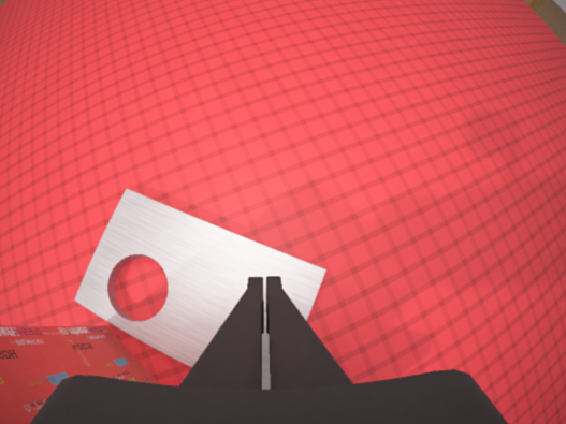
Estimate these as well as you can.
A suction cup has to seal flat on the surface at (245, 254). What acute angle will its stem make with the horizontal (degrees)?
roughly 90 degrees
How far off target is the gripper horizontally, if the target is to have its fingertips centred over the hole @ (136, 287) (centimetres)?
roughly 8.1 cm
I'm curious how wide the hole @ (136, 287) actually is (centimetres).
roughly 4.3 cm
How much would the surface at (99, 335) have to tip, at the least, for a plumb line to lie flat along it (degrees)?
roughly 0 degrees
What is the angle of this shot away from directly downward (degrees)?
roughly 18 degrees
